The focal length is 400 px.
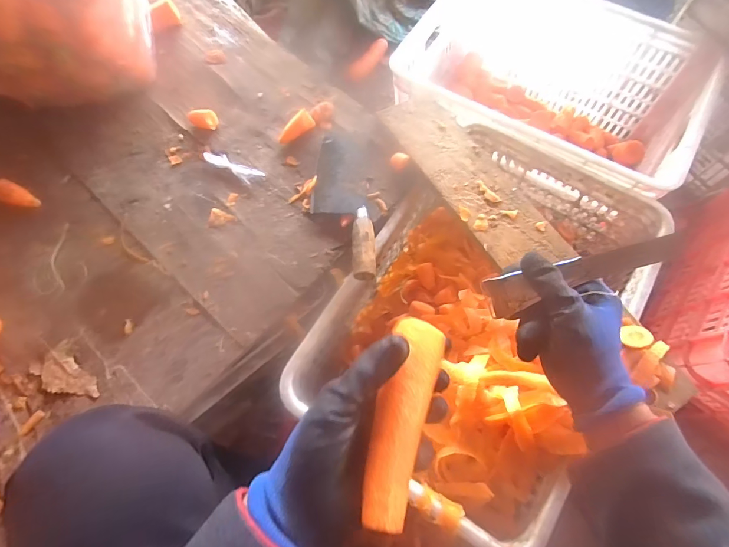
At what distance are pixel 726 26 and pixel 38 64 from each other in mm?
1058

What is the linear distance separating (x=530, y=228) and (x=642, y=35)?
505mm

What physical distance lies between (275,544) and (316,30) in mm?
1124

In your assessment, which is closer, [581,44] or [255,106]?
[255,106]

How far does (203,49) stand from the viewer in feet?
2.23

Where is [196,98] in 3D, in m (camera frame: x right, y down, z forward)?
(-0.267, -0.282, 0.653)

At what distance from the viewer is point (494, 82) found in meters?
0.97

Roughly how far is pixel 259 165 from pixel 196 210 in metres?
0.11

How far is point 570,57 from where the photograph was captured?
2.692 feet

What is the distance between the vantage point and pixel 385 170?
23.87 inches

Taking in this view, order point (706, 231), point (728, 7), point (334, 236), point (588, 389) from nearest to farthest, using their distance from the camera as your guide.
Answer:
point (588, 389)
point (334, 236)
point (728, 7)
point (706, 231)

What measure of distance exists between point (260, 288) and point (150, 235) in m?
0.17

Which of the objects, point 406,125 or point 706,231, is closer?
point 406,125

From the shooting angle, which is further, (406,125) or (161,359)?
(406,125)

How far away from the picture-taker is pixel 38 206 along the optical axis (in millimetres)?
582

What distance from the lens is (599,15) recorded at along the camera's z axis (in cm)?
71.4

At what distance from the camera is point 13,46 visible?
0.48 metres

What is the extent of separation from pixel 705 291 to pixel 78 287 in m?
0.95

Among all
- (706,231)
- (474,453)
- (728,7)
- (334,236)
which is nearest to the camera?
(474,453)

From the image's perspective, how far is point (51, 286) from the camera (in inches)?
22.13

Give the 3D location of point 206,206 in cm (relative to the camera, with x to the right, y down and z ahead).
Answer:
(-22.5, -9.7, 59.2)

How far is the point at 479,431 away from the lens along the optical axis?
19.11 inches

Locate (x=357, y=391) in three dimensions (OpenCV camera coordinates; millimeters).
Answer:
(-3, 79, 274)
